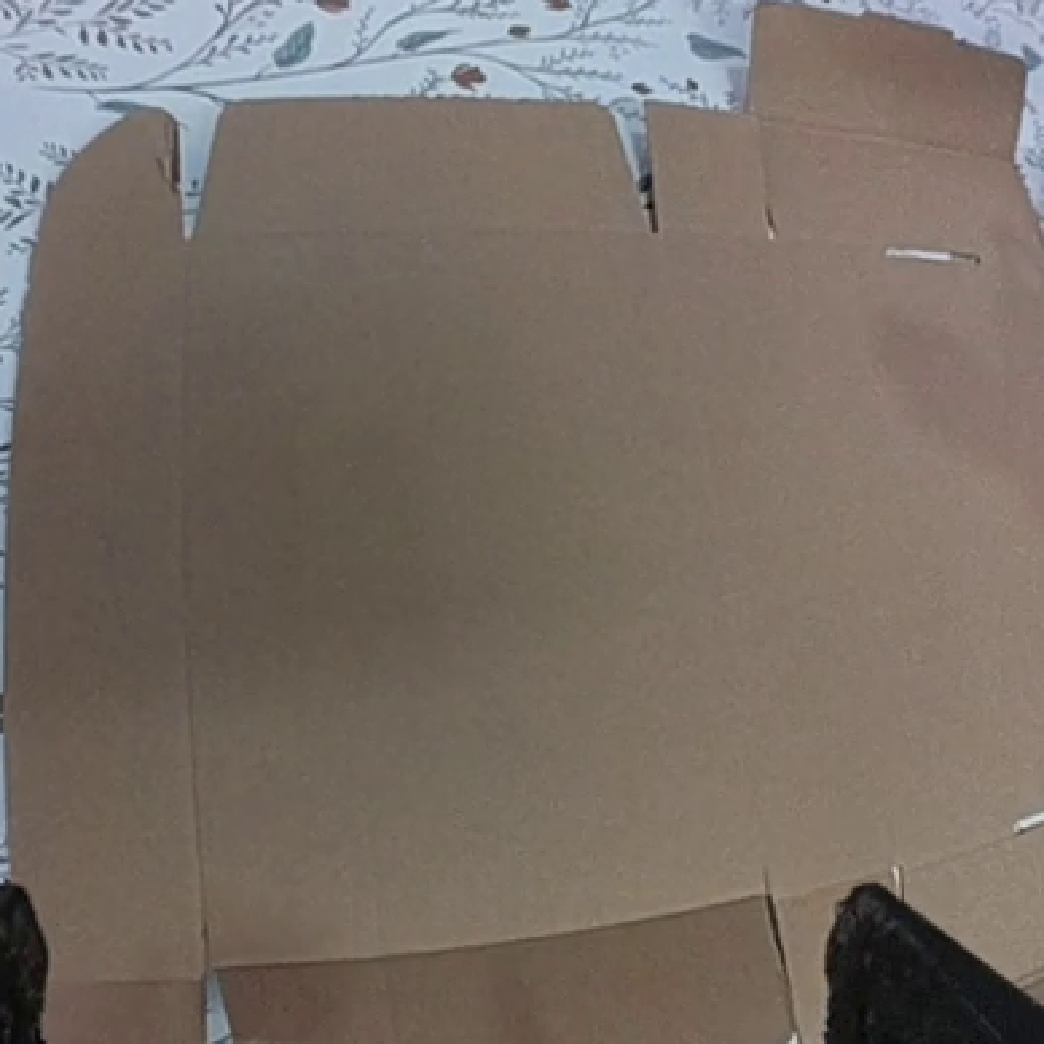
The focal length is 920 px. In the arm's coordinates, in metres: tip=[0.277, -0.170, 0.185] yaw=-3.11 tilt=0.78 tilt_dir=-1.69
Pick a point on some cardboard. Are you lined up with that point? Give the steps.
Cardboard: at (540, 583)
Spot straight below the gripper: (346, 852)
Error right in the image ≈ 0.062 m
Error up in the image ≈ 0.088 m
Image right, in the arm's axes = (cos(yaw), sin(yaw)) = (cos(-3.11), sin(-3.11)) = (-1.000, -0.032)
Image up, in the arm's axes = (-sin(yaw), cos(yaw)) = (0.032, -1.000)
Move = error right × image right + error up × image up = 0.062 × (-1.000, -0.032) + 0.088 × (0.032, -1.000) = (-0.059, -0.090) m
Goal = tip + move = (0.277, -0.170) + (-0.059, -0.090) = (0.218, -0.260) m
Distance to move = √((-0.059)² + (-0.090)²) = 0.108 m
Lined up (within 0.02 m)? 0.108 ≥ 0.02, so no
